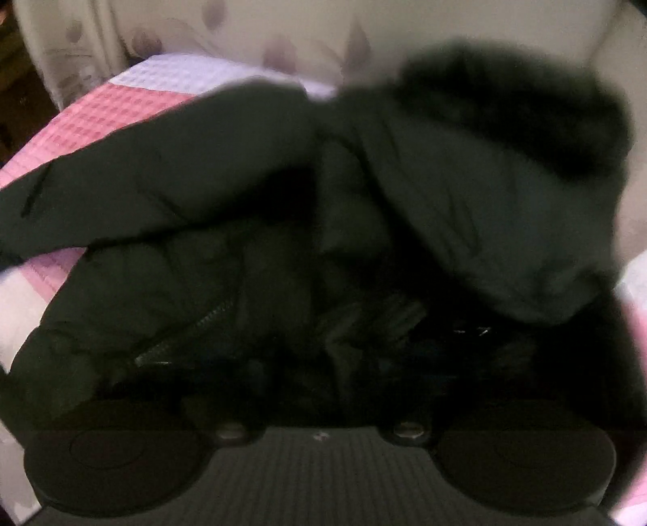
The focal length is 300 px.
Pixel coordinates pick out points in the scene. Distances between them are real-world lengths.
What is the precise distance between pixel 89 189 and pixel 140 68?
0.44m

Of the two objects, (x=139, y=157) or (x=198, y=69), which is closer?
(x=139, y=157)

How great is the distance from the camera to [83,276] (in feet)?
0.50

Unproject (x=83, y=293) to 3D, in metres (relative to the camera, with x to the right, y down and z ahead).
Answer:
(-0.155, 0.012, 0.148)

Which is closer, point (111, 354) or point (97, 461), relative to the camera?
point (97, 461)

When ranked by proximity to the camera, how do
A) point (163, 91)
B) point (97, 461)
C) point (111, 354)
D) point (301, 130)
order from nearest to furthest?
point (97, 461), point (111, 354), point (301, 130), point (163, 91)

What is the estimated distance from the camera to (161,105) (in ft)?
1.06

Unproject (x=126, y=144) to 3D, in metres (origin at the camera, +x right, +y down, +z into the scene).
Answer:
(-0.137, -0.090, 0.161)

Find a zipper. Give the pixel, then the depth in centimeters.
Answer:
(182, 332), 15.3 centimeters

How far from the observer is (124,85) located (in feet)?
1.16

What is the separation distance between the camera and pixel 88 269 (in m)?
0.16

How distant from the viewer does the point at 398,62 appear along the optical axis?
0.29 metres

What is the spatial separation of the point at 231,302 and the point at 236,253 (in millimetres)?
31

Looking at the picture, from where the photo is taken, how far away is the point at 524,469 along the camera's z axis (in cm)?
3.8

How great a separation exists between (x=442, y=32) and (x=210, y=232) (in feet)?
1.03

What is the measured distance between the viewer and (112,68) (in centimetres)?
40.0

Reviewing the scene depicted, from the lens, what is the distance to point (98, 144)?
15.9 cm

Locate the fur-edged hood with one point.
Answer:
[526, 134]

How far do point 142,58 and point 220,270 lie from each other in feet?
1.90
